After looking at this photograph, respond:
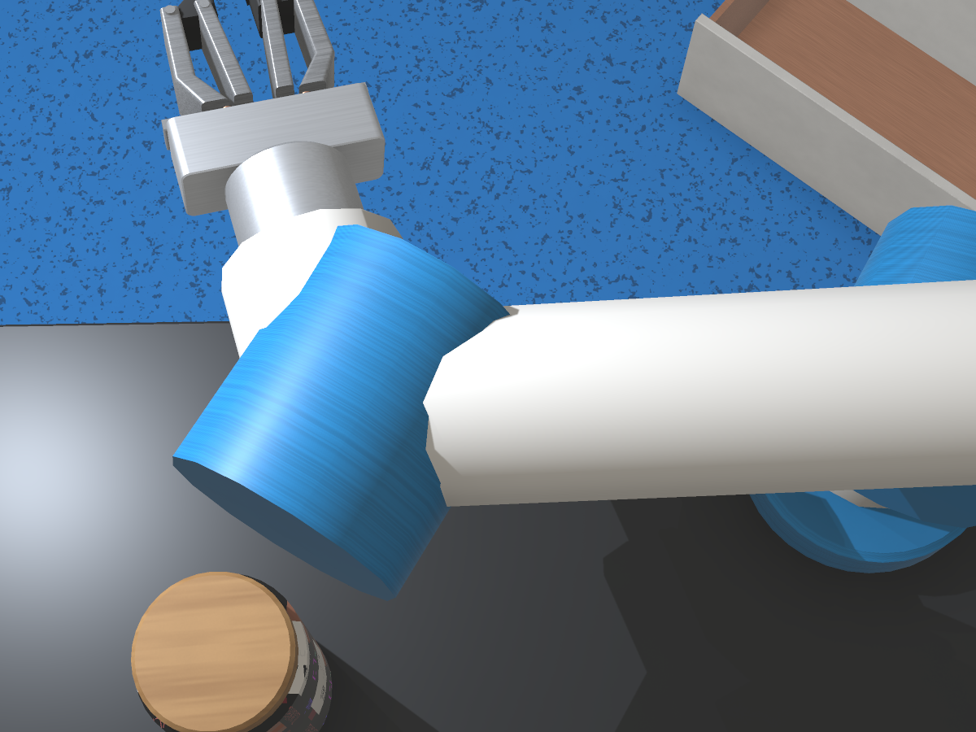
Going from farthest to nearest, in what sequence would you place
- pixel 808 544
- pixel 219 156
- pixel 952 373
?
1. pixel 808 544
2. pixel 219 156
3. pixel 952 373

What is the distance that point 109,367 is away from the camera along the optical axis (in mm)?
803

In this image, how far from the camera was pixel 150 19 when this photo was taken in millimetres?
1752

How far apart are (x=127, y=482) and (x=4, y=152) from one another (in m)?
1.030

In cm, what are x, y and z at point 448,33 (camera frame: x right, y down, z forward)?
(-4.8, -40.1, 174.8)

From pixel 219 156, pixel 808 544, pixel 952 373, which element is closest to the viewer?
pixel 952 373

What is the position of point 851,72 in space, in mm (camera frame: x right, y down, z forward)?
(431, -348, 1718)

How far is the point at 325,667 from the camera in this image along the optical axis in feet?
2.351

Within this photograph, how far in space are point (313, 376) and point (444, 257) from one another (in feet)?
3.757

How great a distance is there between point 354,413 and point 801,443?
157mm

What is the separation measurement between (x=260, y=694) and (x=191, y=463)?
0.135 meters

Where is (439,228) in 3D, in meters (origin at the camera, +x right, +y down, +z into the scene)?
(-0.056, -0.157, 1.661)

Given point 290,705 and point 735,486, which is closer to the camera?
point 735,486

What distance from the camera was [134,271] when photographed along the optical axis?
5.383ft

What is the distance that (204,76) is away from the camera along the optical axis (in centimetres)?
172.5

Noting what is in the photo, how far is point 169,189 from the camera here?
5.496 ft

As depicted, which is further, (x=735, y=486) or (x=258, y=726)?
(x=258, y=726)

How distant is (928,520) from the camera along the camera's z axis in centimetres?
66.3

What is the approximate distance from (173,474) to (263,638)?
0.194 meters

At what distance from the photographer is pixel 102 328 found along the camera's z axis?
31.91 inches

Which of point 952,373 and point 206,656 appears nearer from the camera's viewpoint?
point 952,373

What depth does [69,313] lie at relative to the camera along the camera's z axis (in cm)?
162.3

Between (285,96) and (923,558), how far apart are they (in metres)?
0.404
